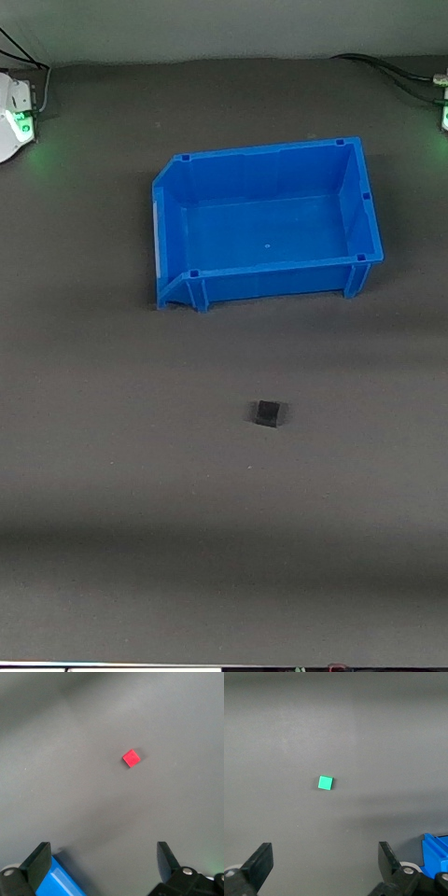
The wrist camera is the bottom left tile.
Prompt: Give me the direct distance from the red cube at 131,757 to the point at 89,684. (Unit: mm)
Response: about 229 mm

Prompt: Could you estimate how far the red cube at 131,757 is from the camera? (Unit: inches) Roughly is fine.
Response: about 20 in

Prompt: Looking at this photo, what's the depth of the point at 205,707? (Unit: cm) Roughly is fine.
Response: about 50 cm

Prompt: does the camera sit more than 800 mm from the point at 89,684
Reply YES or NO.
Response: NO

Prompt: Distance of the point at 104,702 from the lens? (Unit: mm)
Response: about 498 mm

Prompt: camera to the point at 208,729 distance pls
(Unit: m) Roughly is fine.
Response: about 0.51 m

